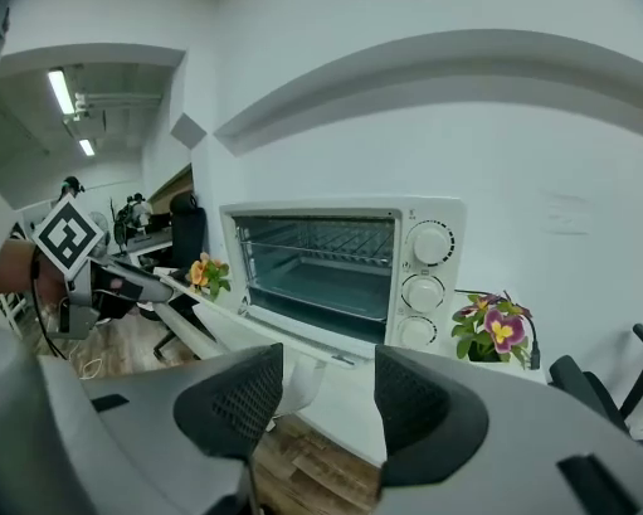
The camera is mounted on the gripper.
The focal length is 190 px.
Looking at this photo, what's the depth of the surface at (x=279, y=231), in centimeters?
about 49.8 cm

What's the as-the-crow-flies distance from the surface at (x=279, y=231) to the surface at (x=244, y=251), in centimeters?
about 12.5 cm

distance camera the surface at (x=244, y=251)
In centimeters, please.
about 40.2 cm

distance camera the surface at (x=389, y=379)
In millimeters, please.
about 79 mm

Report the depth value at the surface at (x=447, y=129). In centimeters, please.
about 45.3 cm

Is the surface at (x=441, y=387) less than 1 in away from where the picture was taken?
no

